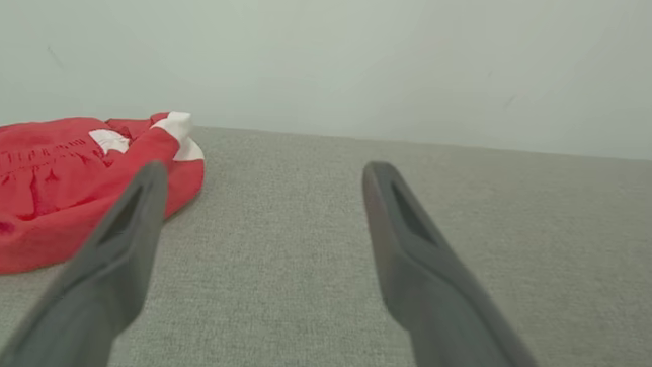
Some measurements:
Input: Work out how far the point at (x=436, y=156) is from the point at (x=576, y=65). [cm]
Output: 29.8 cm.
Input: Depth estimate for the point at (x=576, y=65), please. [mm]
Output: 641 mm.
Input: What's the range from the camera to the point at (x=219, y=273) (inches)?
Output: 11.3 in.
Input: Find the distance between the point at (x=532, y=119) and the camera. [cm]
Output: 67.0 cm.
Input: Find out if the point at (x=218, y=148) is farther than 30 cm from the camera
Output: Yes.
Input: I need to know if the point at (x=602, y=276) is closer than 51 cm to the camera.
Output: Yes.
